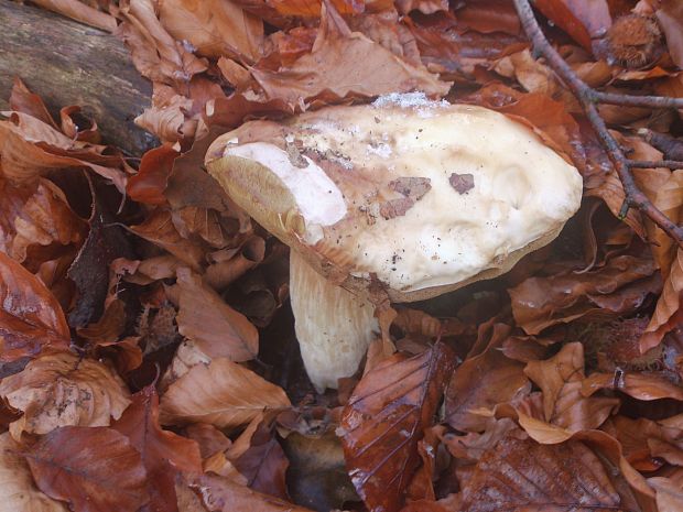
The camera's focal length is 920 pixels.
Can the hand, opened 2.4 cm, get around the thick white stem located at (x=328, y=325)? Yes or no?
No
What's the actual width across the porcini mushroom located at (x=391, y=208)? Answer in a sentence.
From the image, the width of the porcini mushroom located at (x=391, y=208) is estimated at 12.2 cm.
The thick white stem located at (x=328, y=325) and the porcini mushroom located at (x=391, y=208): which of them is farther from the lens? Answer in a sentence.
Given the thick white stem located at (x=328, y=325) and the porcini mushroom located at (x=391, y=208), the farther one from the lens is the thick white stem.
